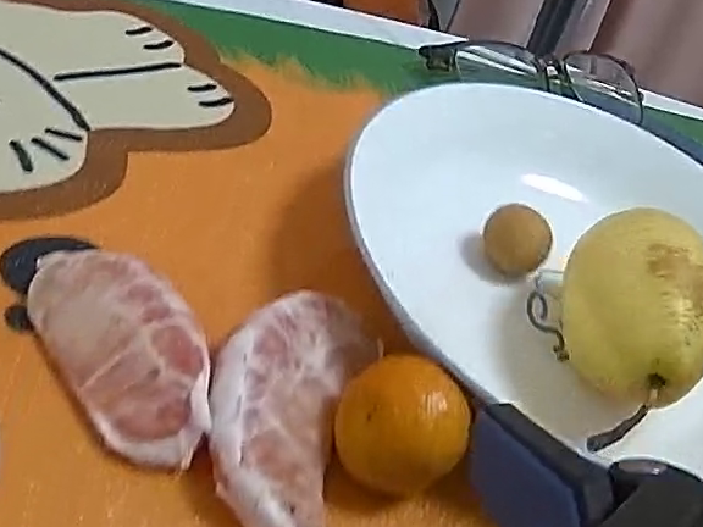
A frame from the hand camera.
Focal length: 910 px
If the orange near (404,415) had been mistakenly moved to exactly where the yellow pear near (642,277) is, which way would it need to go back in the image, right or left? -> Left
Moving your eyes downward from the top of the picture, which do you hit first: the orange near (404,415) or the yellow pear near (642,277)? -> The yellow pear
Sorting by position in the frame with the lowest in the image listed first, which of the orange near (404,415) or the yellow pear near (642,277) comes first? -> The orange
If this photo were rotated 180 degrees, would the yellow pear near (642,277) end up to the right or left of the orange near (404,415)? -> Left
